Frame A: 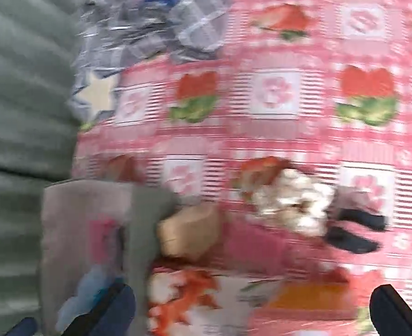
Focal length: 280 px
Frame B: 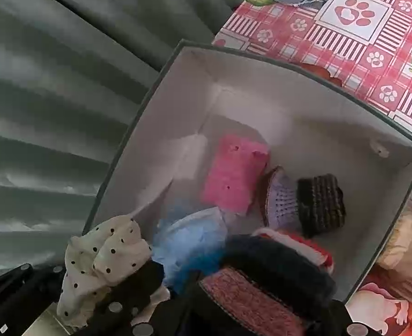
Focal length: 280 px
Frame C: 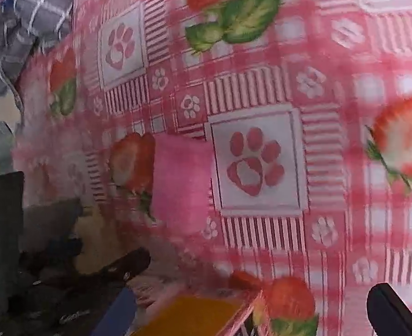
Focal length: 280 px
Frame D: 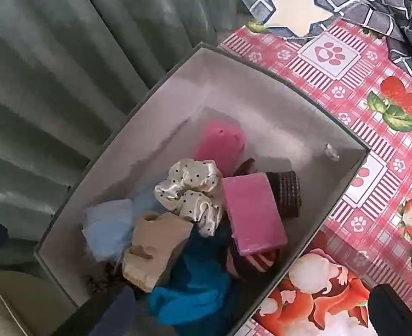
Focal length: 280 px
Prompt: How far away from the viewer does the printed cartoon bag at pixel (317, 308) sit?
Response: The camera is 21.4 centimeters from the printed cartoon bag at pixel (317, 308).

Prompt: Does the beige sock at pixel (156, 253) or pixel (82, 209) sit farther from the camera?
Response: Pixel (82, 209), it's more distant.

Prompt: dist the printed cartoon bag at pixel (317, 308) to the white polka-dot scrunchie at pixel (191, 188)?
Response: 16.6 centimeters or so.

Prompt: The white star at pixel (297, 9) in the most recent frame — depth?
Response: Approximately 37.1 centimeters.

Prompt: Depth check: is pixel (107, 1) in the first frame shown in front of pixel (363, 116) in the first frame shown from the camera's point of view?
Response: No.

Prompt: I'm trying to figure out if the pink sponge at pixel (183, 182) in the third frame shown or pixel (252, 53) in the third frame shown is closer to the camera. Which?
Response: Pixel (252, 53) in the third frame shown is closer to the camera.

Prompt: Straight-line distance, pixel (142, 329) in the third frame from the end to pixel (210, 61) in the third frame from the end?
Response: Around 21.7 centimeters.

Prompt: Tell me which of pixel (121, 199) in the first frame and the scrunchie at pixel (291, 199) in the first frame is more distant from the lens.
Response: That would be pixel (121, 199) in the first frame.

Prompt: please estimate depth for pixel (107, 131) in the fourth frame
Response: About 94.7 centimeters from the camera.

